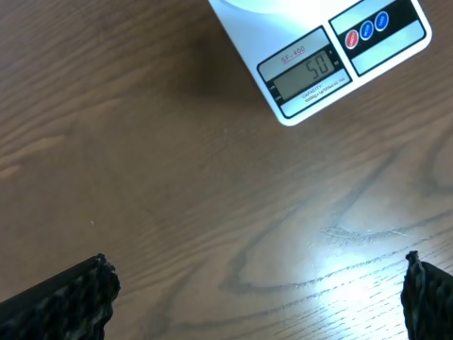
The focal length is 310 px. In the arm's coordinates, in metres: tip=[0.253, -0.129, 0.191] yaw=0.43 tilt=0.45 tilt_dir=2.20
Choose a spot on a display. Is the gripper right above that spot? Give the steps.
Display: pixel (317, 67)
Spot straight below the gripper: (279, 203)
Error right in the picture ~ 0.032 m
Error up in the picture ~ 0.122 m
Picture right, in the arm's axes = (cos(yaw), sin(yaw)) = (cos(0.43), sin(0.43)) = (0.909, 0.417)
Picture up, in the arm's axes = (-sin(yaw), cos(yaw)) = (-0.417, 0.909)
Move = error right * picture right + error up * picture up = 0.032 * (0.909, 0.417) + 0.122 * (-0.417, 0.909) = (-0.022, 0.124) m
Goal = tip + move = (0.253, -0.129) + (-0.022, 0.124) = (0.231, -0.005) m
Distance to move = sqrt((-0.022)**2 + 0.124**2) = 0.126 m
Lined up (within 0.02 m)? 0.126 >= 0.02, so no
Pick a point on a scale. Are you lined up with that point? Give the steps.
Scale: pixel (317, 46)
Spot straight below the gripper: (279, 203)
Error right in the picture ~ 0.032 m
Error up in the picture ~ 0.139 m
Picture right, in the arm's axes = (cos(yaw), sin(yaw)) = (cos(0.43), sin(0.43)) = (0.909, 0.417)
Picture up, in the arm's axes = (-sin(yaw), cos(yaw)) = (-0.417, 0.909)
Move = error right * picture right + error up * picture up = 0.032 * (0.909, 0.417) + 0.139 * (-0.417, 0.909) = (-0.029, 0.140) m
Goal = tip + move = (0.253, -0.129) + (-0.029, 0.140) = (0.224, 0.011) m
Distance to move = sqrt((-0.029)**2 + 0.140**2) = 0.143 m
Lined up (within 0.02 m)? 0.143 >= 0.02, so no
